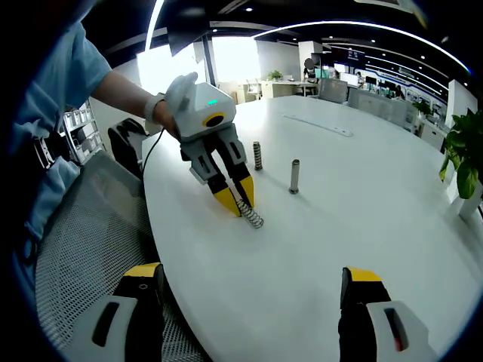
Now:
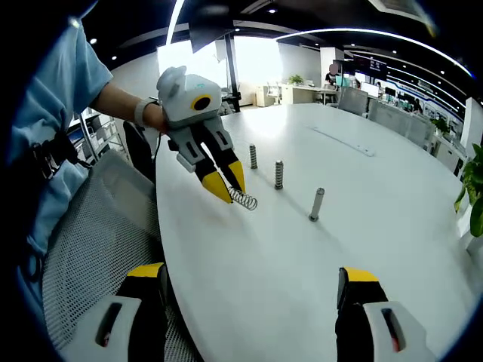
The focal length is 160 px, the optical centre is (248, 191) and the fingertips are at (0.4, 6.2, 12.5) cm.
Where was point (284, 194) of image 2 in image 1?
[264, 174]
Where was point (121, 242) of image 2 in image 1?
[111, 234]
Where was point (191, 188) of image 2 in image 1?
[181, 185]
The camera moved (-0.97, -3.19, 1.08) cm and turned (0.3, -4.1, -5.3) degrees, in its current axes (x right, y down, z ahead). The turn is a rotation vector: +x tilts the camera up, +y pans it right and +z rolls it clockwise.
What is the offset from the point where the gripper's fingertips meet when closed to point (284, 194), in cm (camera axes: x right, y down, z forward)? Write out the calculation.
In image 1: (264, 174)
Lens distortion: small
Without the rotation = (264, 174) rotated by (-0.3, 4.1, 5.3) degrees = (277, 177)
Shift in y = 177 − 194 = -17 px
Pixels from centre = 177 − 191 = -14 px
Depth = (focal length × move down − pixels from centre × move ahead) / shift = (160 × (-3.19) − (-14) × 1.08) / (-17) = (-510.4 − (-15.12)) / (-17) = -495.28 / (-17) = 29.1 cm
Right of the camera = (x − centre x) × depth / focal length = (284 − 248) × 29.1 / 160 = 6.5 cm
Down from the camera = (y − centre y) × depth / focal length = (194 − 191) × 29.1 / 160 = 0.5 cm
Offset = (right, down, depth) − fingertips = (6.5, 0.5, 29.1) − (0.4, 6.2, 12.5) = (6.1, -5.7, 16.6) cm
Between the fingers? no
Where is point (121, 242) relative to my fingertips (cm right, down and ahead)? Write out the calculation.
In image 1: (111, 234)
Lens distortion: too large to triangulate
Depth ≈ 19.0 cm
Right of the camera ≈ -20.8 cm
Down from the camera ≈ 8.3 cm
Offset = (right, down, depth) − fingertips = (-20.8, 8.3, 19.0) − (0.4, 6.2, 12.5) = (-21.2, 2.1, 6.5) cm
Between the fingers? no
